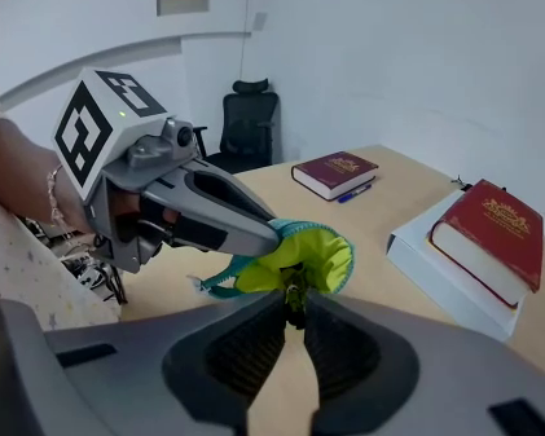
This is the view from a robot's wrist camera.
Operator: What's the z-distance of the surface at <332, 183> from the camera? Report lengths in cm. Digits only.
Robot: 46.4
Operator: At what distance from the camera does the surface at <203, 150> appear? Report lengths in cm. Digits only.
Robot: 150.6
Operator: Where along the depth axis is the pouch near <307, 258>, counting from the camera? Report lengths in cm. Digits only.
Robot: 17.6
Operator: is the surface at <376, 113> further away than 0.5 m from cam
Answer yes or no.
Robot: yes
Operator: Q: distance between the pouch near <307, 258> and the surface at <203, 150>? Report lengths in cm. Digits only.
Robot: 156.5
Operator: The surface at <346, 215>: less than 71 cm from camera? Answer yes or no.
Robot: yes
